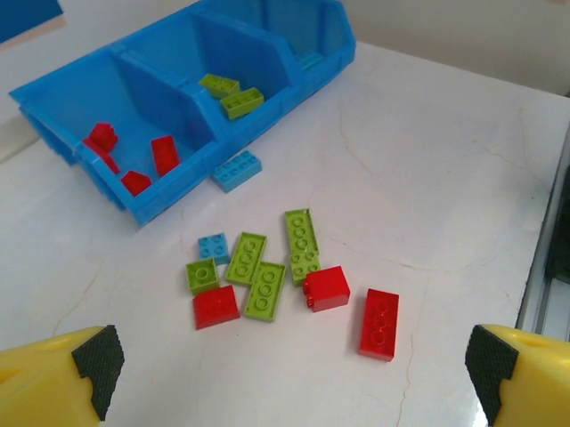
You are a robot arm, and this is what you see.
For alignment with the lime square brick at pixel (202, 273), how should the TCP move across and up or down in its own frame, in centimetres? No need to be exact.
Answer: 9 cm to the left, then 16 cm down.
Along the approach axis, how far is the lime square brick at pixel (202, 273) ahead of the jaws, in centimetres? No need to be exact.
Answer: Approx. 25 cm.
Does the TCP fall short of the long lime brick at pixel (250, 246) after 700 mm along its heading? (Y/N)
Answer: N.
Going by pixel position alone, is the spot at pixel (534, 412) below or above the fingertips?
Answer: Below.
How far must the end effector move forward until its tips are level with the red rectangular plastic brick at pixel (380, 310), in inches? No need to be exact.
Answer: Approx. 8 in.
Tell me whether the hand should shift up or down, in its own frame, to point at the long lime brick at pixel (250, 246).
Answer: Down.
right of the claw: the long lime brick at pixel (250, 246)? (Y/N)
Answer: N.
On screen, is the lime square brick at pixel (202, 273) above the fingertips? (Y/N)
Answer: Y.
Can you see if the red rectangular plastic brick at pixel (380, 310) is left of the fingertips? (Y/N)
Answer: N.
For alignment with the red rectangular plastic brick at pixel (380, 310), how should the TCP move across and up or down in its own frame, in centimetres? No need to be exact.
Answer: 9 cm to the right, then 17 cm down.
